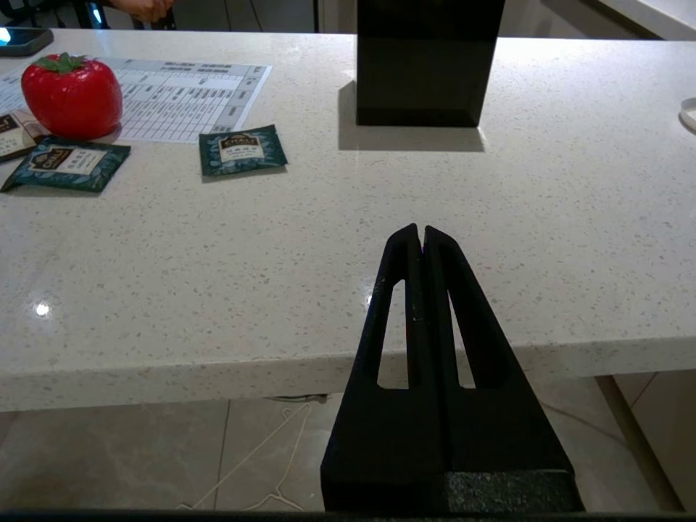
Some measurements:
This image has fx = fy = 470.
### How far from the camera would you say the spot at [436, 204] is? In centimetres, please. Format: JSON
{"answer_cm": 38.5}

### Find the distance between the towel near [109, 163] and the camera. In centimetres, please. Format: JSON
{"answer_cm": null}

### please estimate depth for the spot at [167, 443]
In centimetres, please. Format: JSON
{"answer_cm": 111.8}

